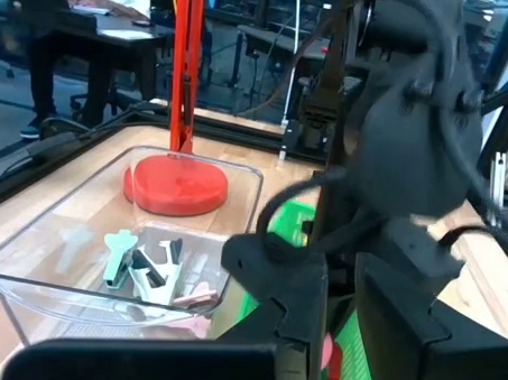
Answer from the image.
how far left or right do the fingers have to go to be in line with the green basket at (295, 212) Left: 2.4 cm.
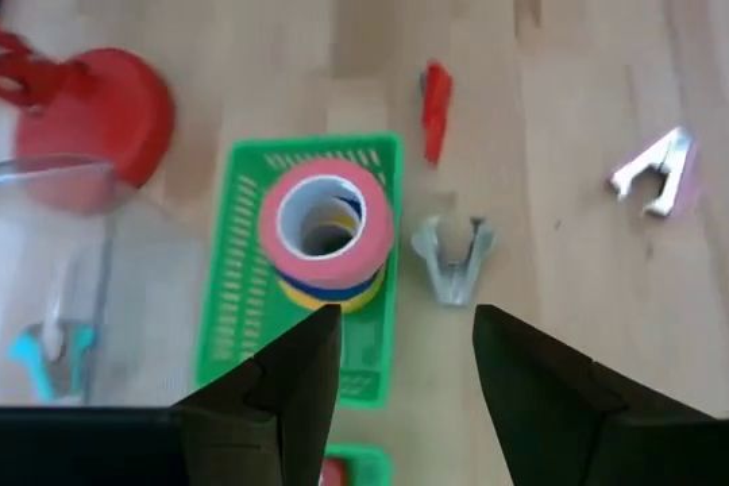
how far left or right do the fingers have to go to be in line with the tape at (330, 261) Left: 2.7 cm.
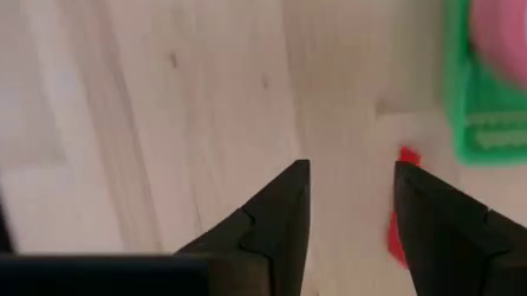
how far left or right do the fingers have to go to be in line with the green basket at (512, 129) Right: 9.3 cm.
